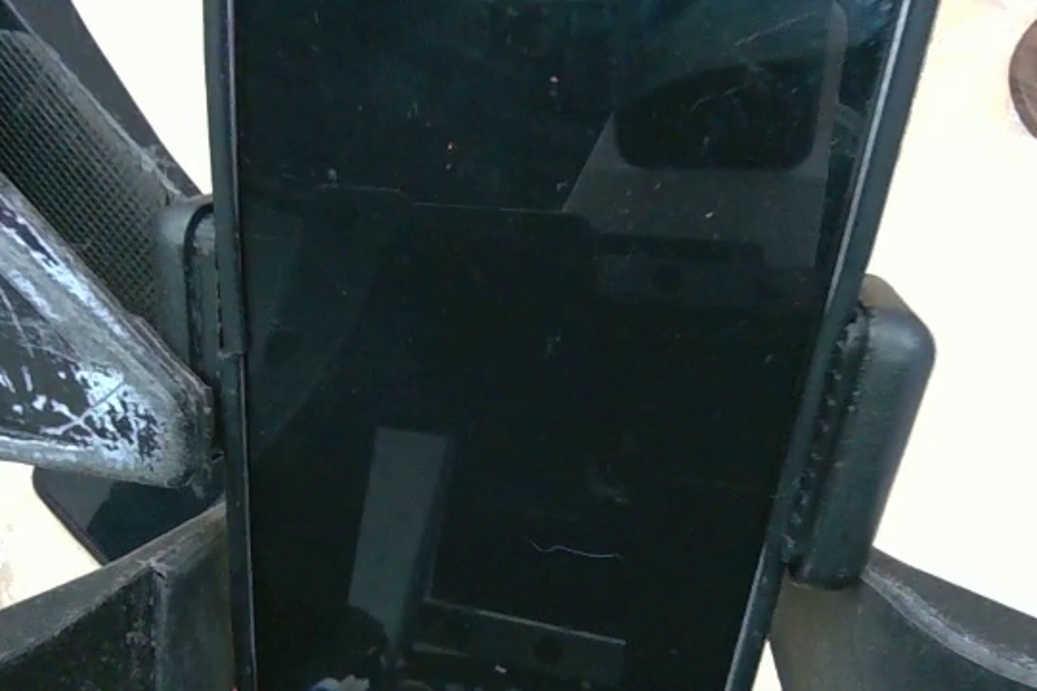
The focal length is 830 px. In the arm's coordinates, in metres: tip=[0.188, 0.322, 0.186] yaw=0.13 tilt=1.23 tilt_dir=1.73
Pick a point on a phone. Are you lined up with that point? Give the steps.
Phone: pixel (551, 173)
Going straight down, the gripper lands at: (505, 515)
Offset right in the image ≈ 0.012 m
Offset up in the image ≈ 0.023 m
Image right, in the arm's axes = (cos(yaw), sin(yaw)) = (cos(0.13), sin(0.13)) = (0.992, 0.130)
Image up, in the arm's axes = (-sin(yaw), cos(yaw)) = (-0.130, 0.992)
Move = offset right * image right + offset up * image up = 0.012 * (0.992, 0.130) + 0.023 * (-0.130, 0.992) = (0.009, 0.024) m
New position = tip + move = (0.188, 0.322) + (0.009, 0.024) = (0.197, 0.346) m
Distance to move = sqrt(0.009^2 + 0.024^2) = 0.026 m
Lined up (within 0.02 m)? 0.026 >= 0.02, so no
